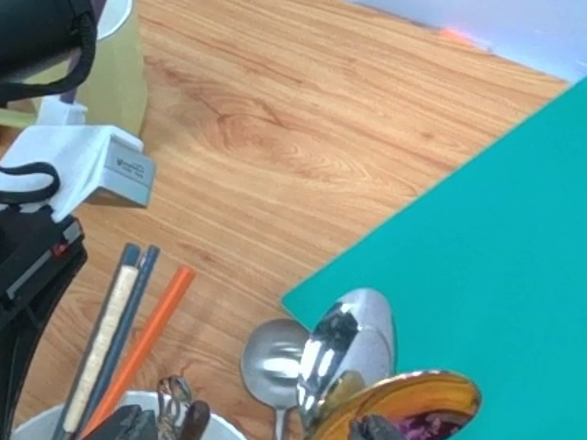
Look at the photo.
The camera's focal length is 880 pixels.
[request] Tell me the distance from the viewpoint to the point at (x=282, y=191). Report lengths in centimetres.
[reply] 59.6cm from the camera.
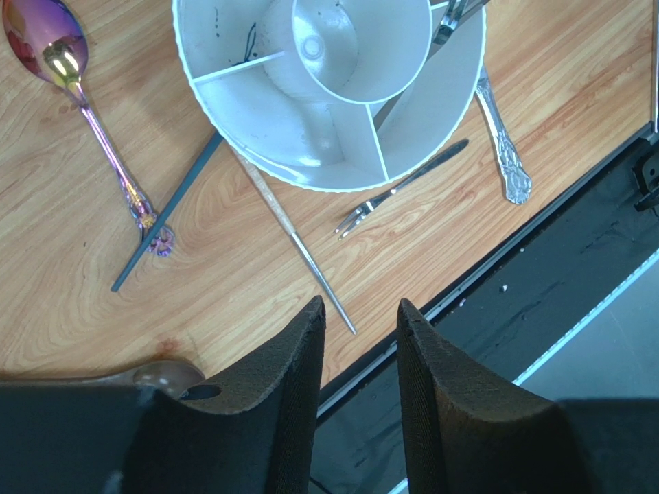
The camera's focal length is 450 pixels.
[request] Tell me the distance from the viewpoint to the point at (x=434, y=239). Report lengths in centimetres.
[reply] 36.4cm from the camera.
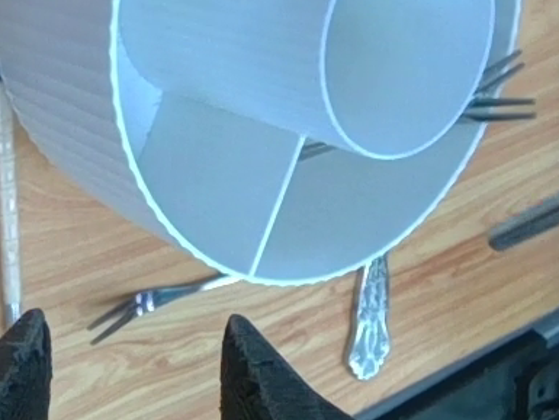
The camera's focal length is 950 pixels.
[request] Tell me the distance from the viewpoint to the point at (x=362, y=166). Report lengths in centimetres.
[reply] 32.8cm from the camera.
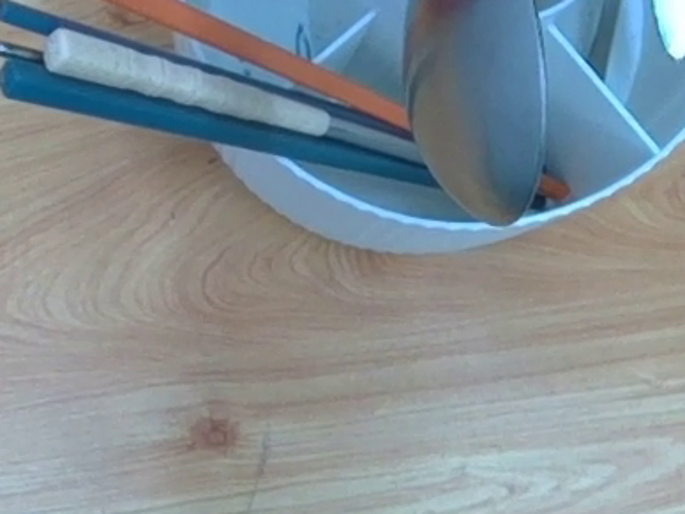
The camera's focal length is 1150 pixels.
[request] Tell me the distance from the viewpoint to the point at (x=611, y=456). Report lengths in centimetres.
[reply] 39.6cm from the camera.
